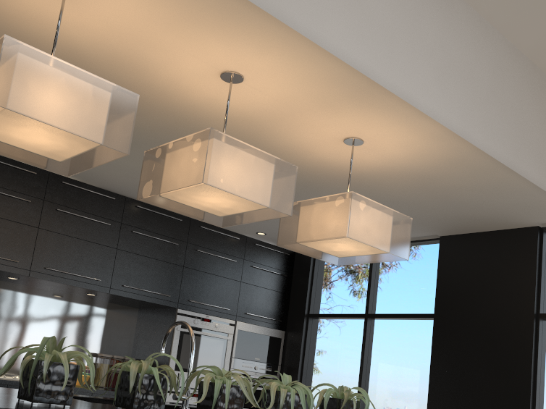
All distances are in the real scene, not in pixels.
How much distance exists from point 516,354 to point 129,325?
3.59m

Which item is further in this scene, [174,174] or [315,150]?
[315,150]

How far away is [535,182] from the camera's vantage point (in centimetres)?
424

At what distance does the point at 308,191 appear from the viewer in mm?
4949

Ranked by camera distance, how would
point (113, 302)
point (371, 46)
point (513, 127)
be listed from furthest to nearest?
point (113, 302) → point (513, 127) → point (371, 46)

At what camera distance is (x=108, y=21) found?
2943 mm

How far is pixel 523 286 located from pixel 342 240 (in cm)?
220

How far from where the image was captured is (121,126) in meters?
2.51

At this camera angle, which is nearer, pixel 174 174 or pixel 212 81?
pixel 174 174

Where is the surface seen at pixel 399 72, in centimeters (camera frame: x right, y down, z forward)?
(64, -66, 333)

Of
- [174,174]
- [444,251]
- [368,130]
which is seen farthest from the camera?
[444,251]

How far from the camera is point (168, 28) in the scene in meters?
2.94

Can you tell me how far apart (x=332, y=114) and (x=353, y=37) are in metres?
0.57

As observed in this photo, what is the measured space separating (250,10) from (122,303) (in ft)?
13.3

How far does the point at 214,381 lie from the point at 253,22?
155 centimetres

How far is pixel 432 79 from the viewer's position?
11.6 feet

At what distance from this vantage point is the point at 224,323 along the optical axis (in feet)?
20.4

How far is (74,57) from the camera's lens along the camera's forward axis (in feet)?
10.9

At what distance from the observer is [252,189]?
9.62 feet

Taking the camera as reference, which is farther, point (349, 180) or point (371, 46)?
point (349, 180)

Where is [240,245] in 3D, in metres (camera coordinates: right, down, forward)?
(-0.33, 0.42, 6.51)

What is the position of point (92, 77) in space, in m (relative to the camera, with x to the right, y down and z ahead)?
(-0.68, -0.48, 2.45)

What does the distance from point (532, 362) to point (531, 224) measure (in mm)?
1071
